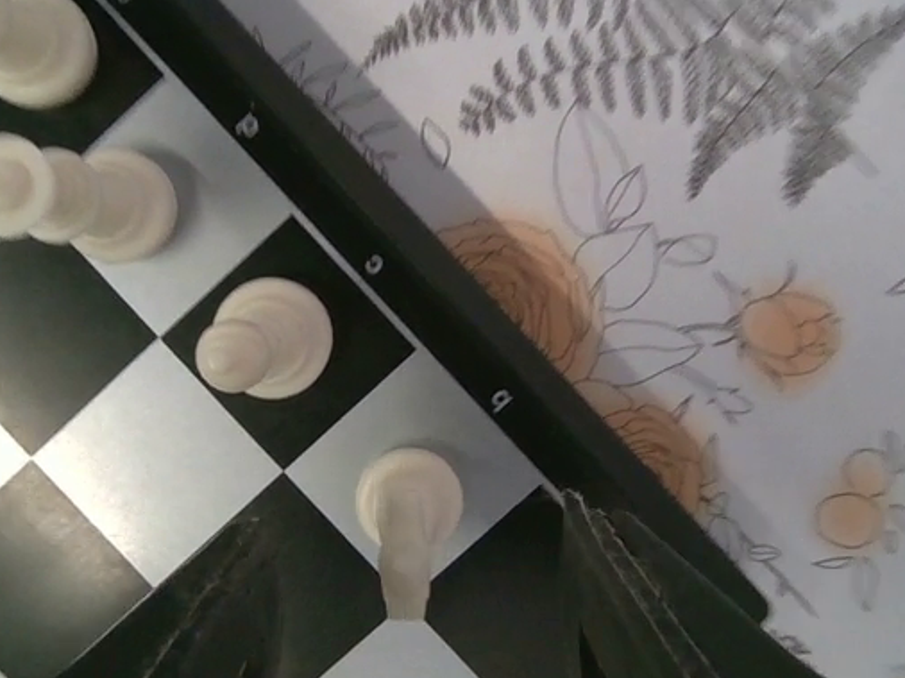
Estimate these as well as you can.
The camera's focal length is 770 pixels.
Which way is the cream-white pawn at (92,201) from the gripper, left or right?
left
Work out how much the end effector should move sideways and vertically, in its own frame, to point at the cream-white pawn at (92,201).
0.047 m left; 0.038 m up
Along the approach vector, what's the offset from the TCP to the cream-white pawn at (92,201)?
0.027 m
